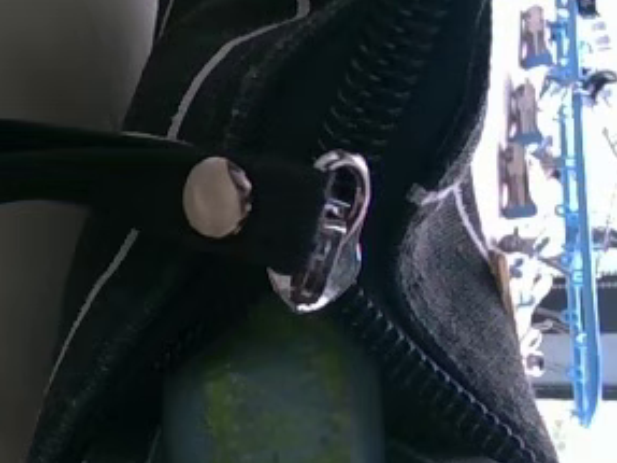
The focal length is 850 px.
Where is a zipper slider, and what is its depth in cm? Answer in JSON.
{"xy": [334, 263], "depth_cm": 7.8}
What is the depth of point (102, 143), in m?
0.082
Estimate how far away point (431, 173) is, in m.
0.081
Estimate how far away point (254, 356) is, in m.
0.081
